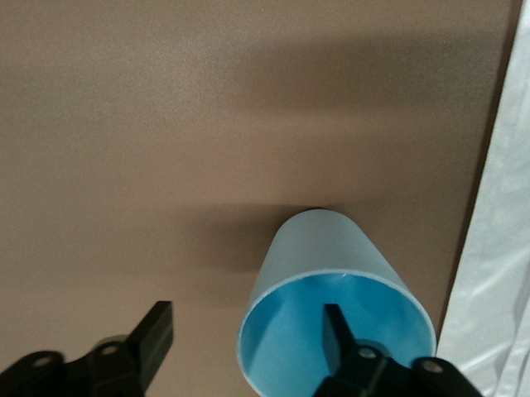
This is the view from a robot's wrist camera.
end effector lateral offset to the light-blue cup:
3.1 cm to the right
in-plane offset from the gripper's centerline to the large white cloth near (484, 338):
15.6 cm to the right, 3.4 cm down
the large white cloth distance along gripper axis:
4.7 cm
fingers-to-light-blue cup vertical offset, gripper frame:
4.4 cm up
